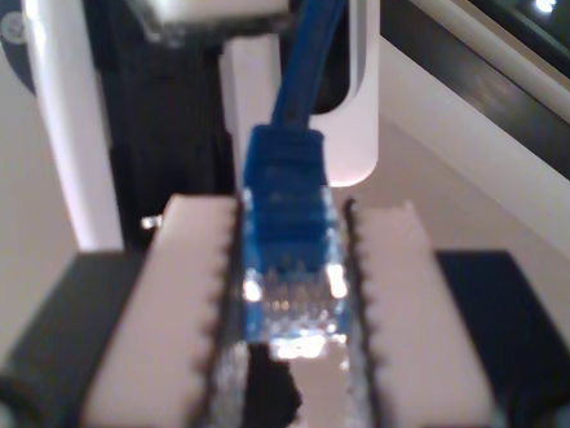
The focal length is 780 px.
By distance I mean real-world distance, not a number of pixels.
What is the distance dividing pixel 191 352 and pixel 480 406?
30 millimetres

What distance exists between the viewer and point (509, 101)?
203.4 centimetres

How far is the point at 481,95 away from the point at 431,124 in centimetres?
15.7

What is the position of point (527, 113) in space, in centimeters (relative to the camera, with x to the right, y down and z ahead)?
(62.9, -26.1, 203.4)

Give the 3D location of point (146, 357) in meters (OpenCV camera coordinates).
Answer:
(-0.015, 0.015, 0.084)

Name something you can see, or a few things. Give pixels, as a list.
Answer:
- cable (317,38)

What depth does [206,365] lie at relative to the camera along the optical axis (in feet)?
0.264

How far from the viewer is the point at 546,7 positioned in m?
2.160

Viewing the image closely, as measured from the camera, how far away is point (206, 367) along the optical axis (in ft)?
0.263

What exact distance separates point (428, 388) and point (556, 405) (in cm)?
1.2

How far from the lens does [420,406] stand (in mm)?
77

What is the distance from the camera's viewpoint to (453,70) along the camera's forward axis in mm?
2038

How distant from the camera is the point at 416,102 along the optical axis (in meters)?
2.012

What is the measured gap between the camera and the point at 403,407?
0.076 meters
